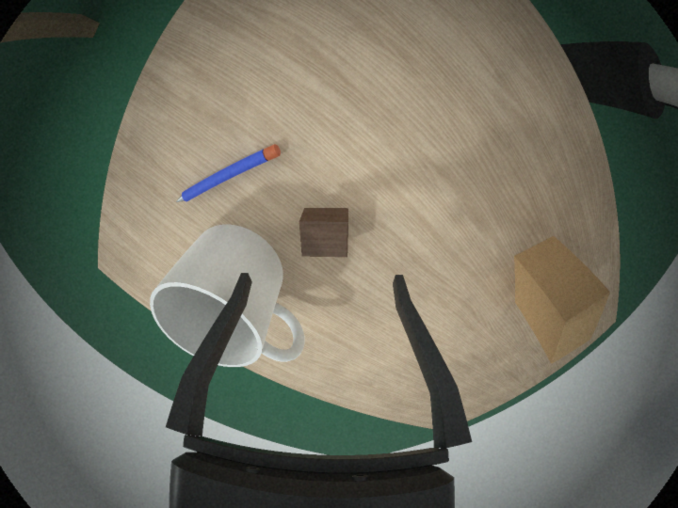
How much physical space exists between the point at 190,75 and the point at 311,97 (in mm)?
92

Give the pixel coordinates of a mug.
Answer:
[218,279]

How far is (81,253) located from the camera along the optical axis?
1363 mm

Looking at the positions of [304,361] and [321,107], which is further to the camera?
[304,361]

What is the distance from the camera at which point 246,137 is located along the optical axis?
150 millimetres

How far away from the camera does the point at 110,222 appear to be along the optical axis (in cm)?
18.5

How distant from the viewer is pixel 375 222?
0.185 metres

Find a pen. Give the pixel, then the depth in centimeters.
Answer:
[231, 172], 15.5 centimeters

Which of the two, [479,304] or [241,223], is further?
[479,304]

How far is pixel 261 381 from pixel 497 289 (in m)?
2.448

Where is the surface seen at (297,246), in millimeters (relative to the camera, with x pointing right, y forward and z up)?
(-34, 198, 6)

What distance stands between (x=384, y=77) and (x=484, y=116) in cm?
7.5

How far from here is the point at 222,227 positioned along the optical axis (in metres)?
0.183

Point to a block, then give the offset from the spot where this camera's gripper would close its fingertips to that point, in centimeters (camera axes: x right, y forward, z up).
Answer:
(324,231), offset (0.0, 2.8, 2.8)

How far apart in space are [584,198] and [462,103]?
171mm

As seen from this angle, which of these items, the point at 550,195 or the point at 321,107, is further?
the point at 550,195

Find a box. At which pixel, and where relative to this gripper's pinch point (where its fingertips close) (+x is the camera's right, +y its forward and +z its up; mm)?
(557, 296), offset (182, 8, -20)

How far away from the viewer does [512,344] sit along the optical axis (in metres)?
0.278

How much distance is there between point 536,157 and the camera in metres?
0.146

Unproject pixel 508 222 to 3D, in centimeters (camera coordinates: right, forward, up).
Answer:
(14.7, 17.9, 2.7)

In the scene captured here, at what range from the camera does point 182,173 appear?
0.533ft
